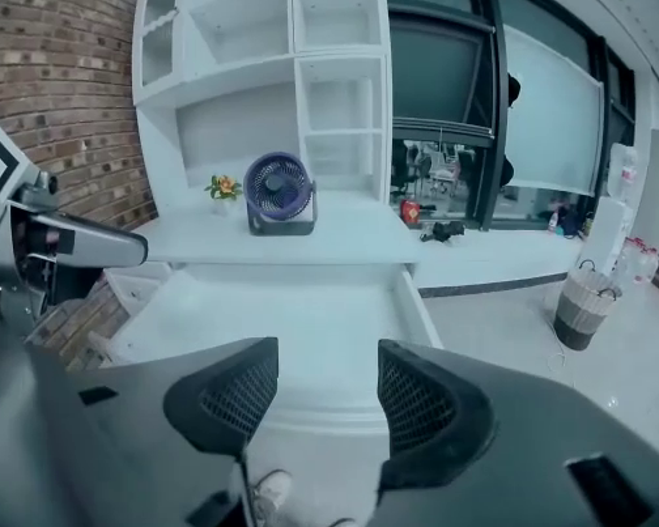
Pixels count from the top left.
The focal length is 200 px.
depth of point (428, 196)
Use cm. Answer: 140.3 cm
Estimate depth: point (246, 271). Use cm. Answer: 46.0 cm
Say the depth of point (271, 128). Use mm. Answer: 785 mm
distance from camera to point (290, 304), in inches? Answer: 17.8 in
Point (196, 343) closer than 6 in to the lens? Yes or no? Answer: no
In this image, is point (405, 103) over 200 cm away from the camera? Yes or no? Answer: no
